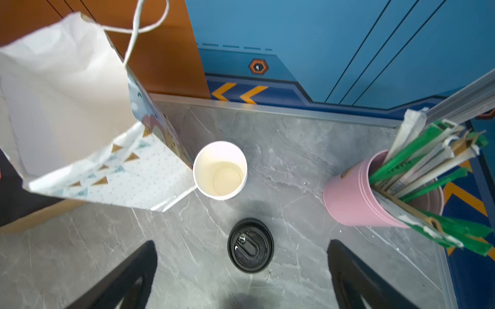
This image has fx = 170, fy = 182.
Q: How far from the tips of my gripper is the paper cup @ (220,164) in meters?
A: 0.249 m.
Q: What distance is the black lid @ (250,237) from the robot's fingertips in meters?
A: 0.252 m.
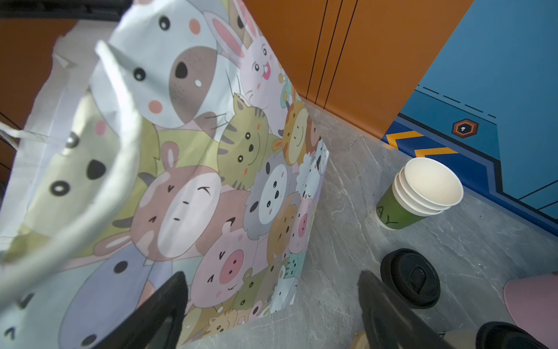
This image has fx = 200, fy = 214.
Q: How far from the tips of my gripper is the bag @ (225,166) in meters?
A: 0.074 m.
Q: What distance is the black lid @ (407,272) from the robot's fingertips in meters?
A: 0.356 m.
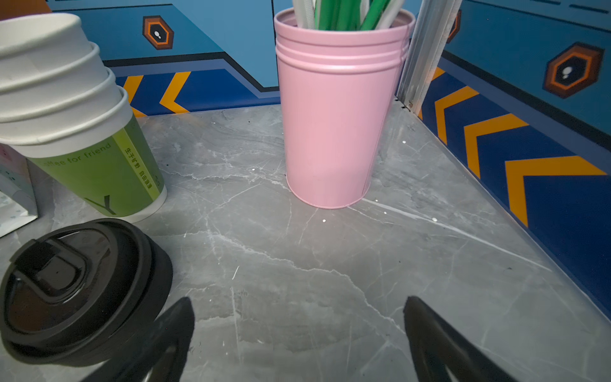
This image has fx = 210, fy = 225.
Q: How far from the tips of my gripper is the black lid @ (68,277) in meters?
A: 0.160 m.
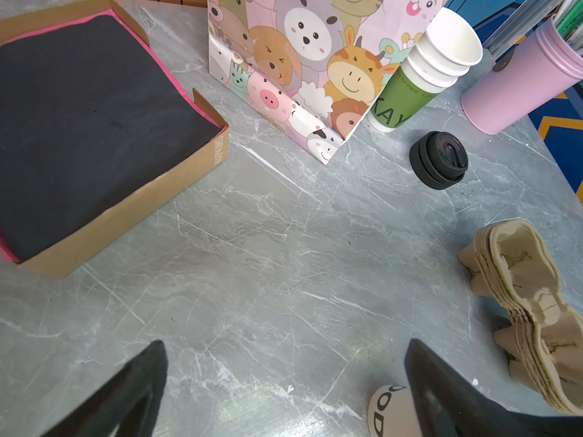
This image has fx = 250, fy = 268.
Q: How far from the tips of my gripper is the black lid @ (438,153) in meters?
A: 0.391 m.
